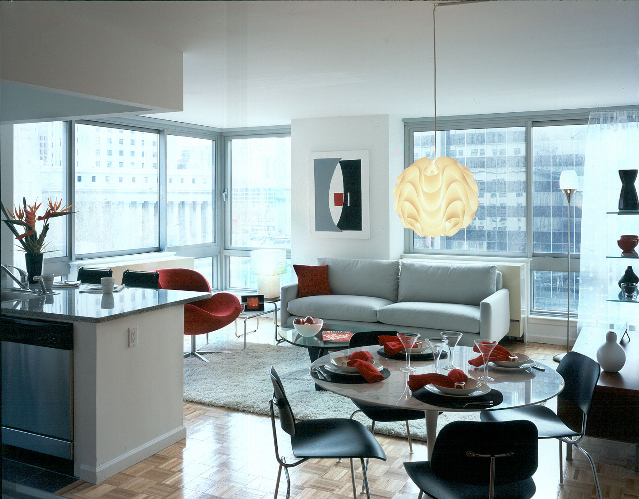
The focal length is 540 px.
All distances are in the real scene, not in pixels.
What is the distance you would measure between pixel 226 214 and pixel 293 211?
44.6 inches

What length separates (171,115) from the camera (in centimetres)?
562

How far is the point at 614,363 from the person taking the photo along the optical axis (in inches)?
114

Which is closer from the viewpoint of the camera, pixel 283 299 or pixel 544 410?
pixel 544 410

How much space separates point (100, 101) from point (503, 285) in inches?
148

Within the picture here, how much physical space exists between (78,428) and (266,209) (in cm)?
182

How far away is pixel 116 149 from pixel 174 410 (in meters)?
3.39

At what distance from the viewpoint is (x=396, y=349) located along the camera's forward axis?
242 cm

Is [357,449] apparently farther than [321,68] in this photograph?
No

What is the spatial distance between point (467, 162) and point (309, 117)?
1.75 metres

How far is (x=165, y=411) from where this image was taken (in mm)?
2943

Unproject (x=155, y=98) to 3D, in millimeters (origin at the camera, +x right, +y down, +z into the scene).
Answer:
(-957, -884, 3164)

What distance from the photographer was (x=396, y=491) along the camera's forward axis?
97.0 inches

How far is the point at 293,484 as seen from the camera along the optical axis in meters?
2.54

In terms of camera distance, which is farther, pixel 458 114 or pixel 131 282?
pixel 458 114

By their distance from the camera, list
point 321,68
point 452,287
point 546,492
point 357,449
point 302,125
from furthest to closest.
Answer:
point 302,125 > point 452,287 > point 321,68 > point 546,492 > point 357,449

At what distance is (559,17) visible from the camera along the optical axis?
2.63 metres

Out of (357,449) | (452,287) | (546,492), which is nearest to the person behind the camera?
(357,449)

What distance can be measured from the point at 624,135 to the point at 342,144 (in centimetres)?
263

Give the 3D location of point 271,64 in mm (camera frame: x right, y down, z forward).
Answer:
(-311, -1198, 3504)

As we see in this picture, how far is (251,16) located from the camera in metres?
1.03

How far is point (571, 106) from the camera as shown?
5051 mm

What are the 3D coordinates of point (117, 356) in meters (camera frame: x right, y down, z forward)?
(-0.98, 0.52, 2.63)
